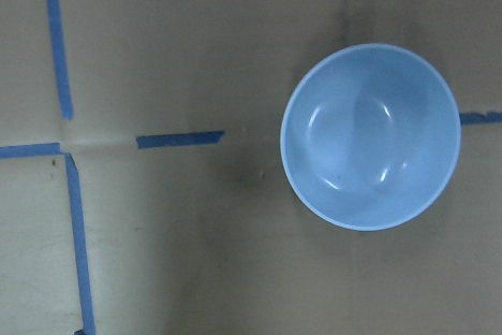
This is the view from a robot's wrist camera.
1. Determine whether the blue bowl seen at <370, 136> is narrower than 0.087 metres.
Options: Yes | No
No
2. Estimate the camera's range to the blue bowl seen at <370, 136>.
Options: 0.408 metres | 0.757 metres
0.408 metres
